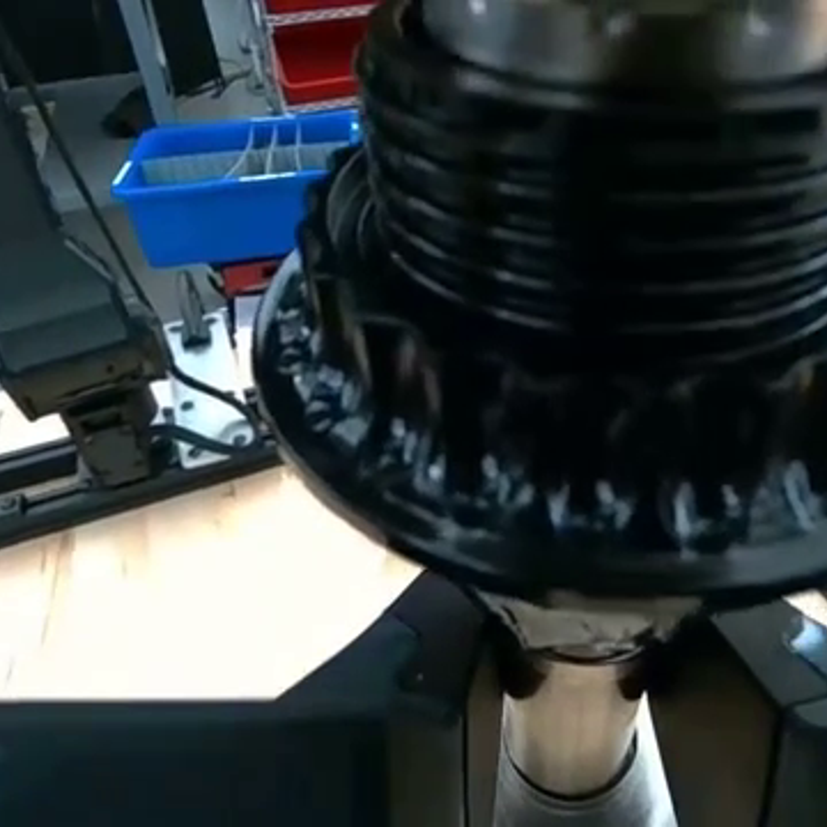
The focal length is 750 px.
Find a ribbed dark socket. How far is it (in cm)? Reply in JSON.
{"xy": [623, 345], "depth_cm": 5.9}
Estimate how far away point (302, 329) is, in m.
0.069
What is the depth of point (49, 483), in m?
0.507
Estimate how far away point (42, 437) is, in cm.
55.5
